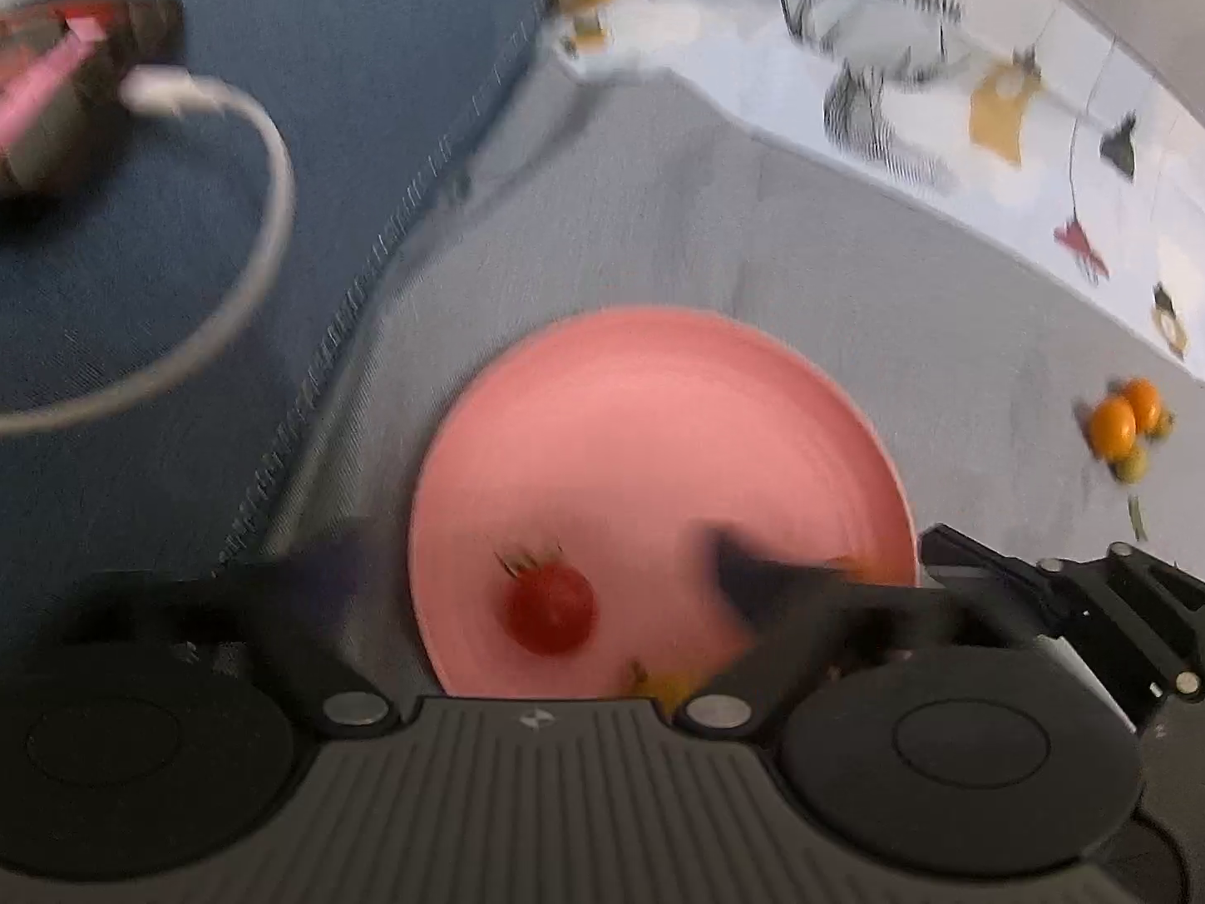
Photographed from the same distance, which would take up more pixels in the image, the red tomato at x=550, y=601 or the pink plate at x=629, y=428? the pink plate
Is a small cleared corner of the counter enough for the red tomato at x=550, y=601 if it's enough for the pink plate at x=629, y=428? yes
